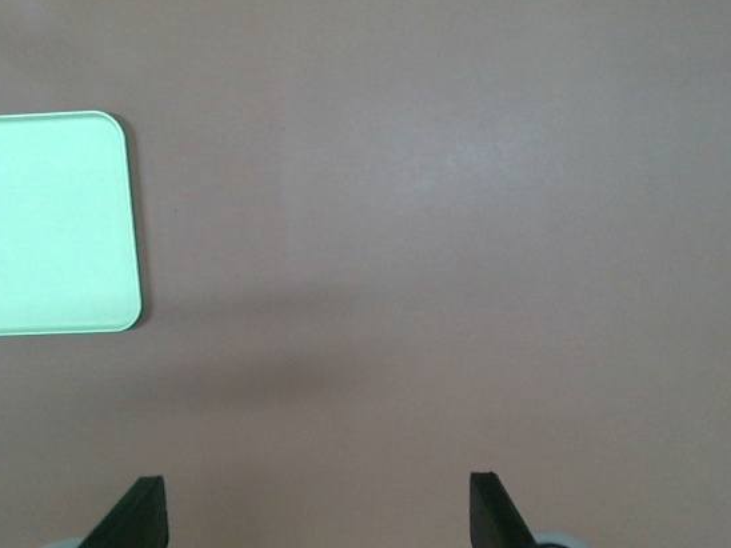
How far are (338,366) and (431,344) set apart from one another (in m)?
0.119

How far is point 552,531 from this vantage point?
2.187 feet

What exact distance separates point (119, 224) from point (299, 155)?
0.776ft

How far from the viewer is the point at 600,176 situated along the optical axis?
2.031ft

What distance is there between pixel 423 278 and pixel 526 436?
244 millimetres

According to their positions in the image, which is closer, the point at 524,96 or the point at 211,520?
the point at 524,96

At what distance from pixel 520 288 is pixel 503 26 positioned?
1.001 feet

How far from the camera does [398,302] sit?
25.04 inches

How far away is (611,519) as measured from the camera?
0.664 m

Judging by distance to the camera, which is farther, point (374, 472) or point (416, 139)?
point (374, 472)

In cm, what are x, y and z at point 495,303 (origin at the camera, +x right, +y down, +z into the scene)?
(15.9, 3.6, 63.5)

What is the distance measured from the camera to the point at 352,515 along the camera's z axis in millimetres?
665

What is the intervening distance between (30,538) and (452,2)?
873 mm

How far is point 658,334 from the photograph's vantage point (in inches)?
25.13

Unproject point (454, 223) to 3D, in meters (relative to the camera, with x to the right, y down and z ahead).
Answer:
(0.106, -0.060, 0.626)

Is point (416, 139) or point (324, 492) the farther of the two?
point (324, 492)

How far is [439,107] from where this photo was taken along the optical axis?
612 millimetres

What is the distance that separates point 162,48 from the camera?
1.987ft

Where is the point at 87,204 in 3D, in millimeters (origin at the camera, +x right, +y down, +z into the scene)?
(-339, -84, 622)

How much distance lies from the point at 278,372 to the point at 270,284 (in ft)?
0.368

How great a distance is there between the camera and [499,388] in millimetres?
647
